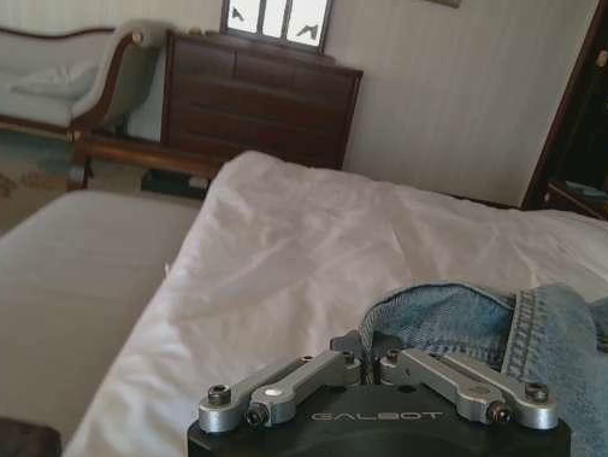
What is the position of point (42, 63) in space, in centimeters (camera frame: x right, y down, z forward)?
(-167.4, -106.0, 316.2)

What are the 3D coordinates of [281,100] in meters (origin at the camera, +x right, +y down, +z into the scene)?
(-0.138, -0.787, 2.952)

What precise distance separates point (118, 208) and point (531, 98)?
3167 millimetres

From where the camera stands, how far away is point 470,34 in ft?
10.773

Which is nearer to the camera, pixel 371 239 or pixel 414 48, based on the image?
pixel 371 239

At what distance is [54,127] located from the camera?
2.717 m

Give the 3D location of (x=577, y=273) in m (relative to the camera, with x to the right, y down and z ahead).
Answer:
(0.731, 0.119, 1.215)

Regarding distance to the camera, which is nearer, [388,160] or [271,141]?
[271,141]

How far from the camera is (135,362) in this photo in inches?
23.64

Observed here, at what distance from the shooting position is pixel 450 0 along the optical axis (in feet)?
10.462

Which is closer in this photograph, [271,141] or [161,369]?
[161,369]

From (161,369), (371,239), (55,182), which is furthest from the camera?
(55,182)

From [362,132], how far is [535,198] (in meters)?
1.455

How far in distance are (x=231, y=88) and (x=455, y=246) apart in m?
2.111

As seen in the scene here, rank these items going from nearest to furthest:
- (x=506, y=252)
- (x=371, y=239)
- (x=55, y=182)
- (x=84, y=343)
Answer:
1. (x=84, y=343)
2. (x=371, y=239)
3. (x=506, y=252)
4. (x=55, y=182)

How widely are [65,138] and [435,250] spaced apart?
94.49 inches

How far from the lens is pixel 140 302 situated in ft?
3.352

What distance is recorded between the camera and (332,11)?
322.0 cm

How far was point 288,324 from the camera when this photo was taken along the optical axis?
0.731 metres

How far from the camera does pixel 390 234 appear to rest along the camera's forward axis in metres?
1.148

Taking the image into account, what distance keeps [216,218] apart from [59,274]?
361mm

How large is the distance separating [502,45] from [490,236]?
2537 millimetres

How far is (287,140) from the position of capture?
3039 mm
